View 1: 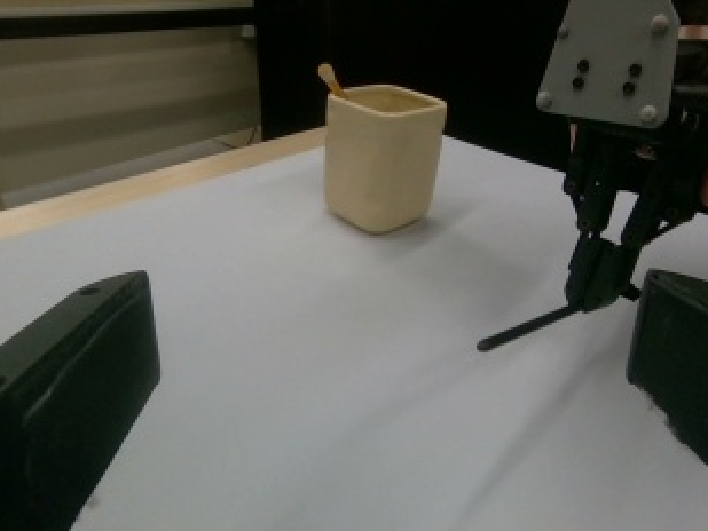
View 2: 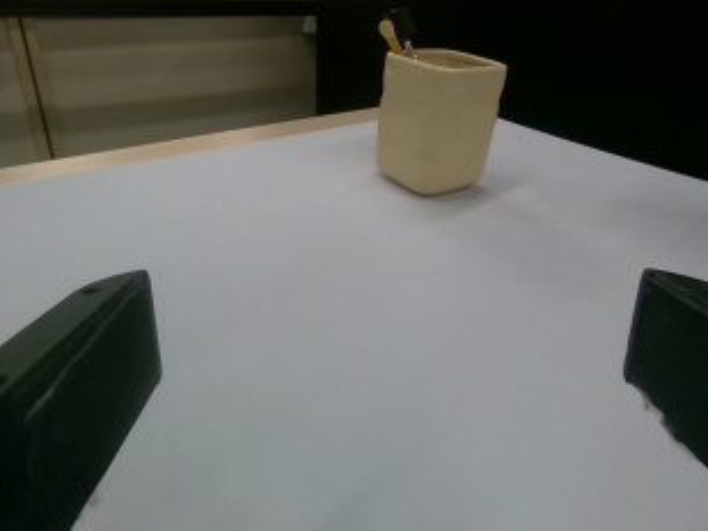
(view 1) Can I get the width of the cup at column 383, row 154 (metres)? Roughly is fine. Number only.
0.10
